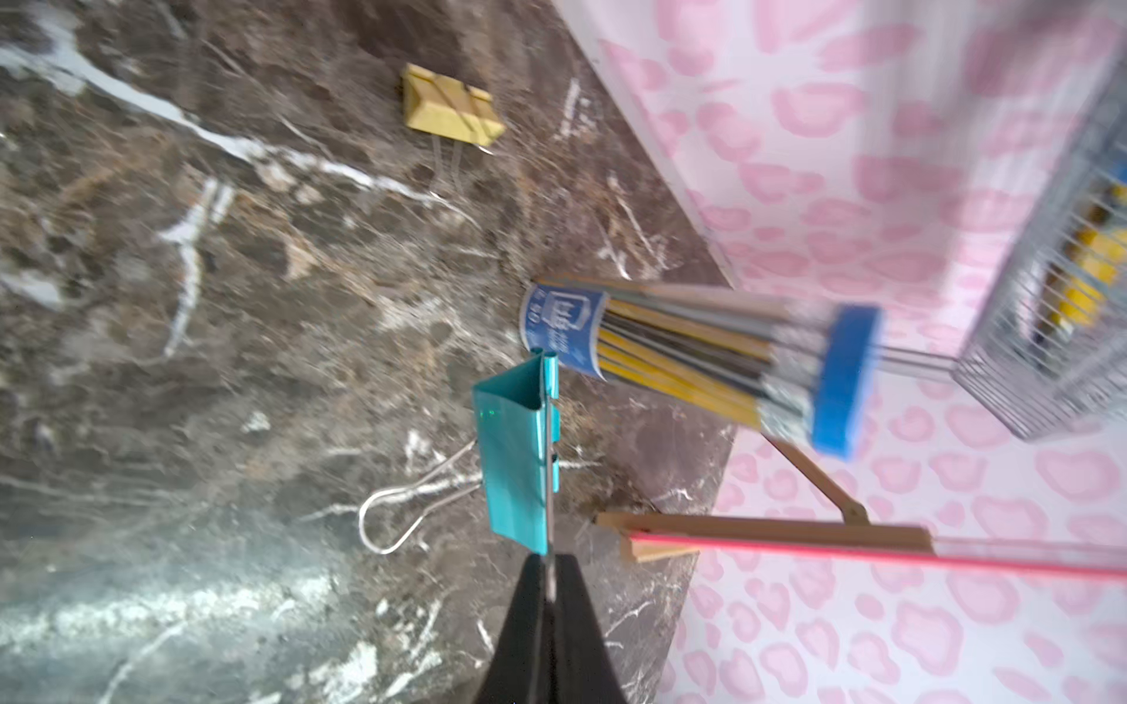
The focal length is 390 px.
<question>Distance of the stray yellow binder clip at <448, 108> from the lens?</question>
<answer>Somewhere near 20.6 centimeters.</answer>
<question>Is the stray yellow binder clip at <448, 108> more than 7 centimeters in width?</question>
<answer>no</answer>
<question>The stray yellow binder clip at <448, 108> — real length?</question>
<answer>About 5.5 centimeters, I think.</answer>
